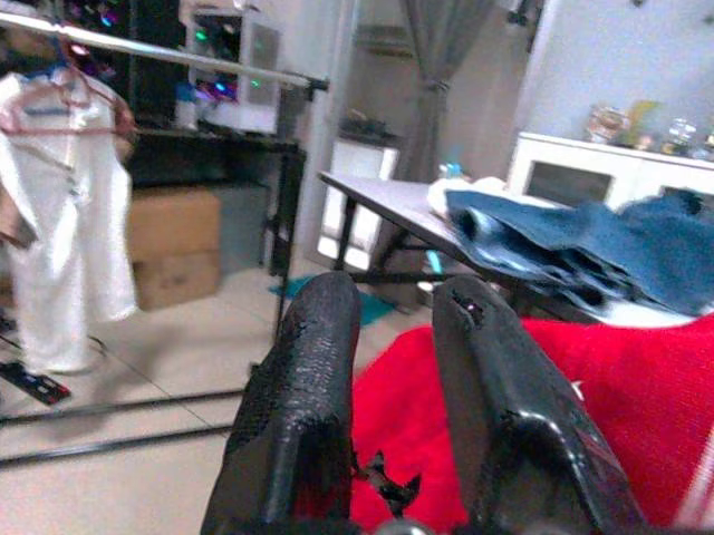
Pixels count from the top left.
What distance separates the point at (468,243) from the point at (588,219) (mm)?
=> It comes to 143 millimetres.
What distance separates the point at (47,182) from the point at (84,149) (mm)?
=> It comes to 94 millimetres.
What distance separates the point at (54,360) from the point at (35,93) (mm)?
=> It comes to 524 millimetres.
